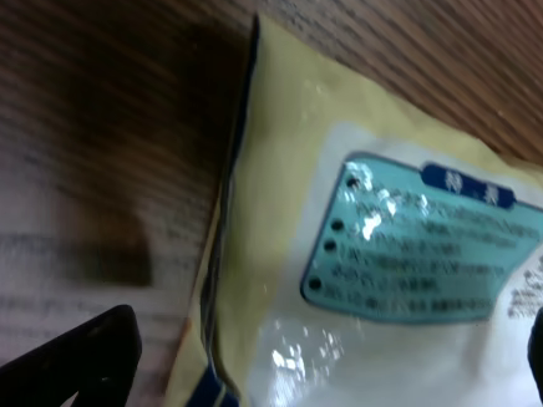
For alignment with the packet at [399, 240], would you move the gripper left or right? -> Right.
